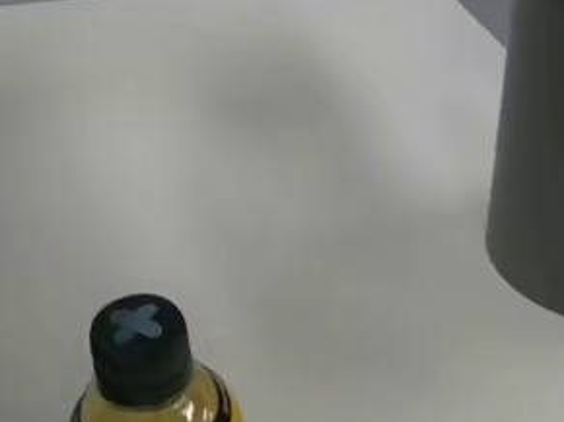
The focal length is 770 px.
1. To drag the black cross-marked cap at (137,347) toward the centre of the photo, which way should it be pulled, right or left?
Right
2. Which half of the photo, right or left, would you crop off to get rid of the black cross-marked cap at (137,347)?
Left
